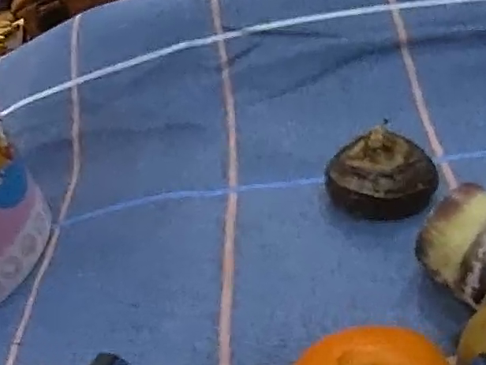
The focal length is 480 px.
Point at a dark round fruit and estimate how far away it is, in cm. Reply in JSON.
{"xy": [379, 177], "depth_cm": 17.2}
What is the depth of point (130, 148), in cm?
23.6
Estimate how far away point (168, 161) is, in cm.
22.5
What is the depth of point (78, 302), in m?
0.175
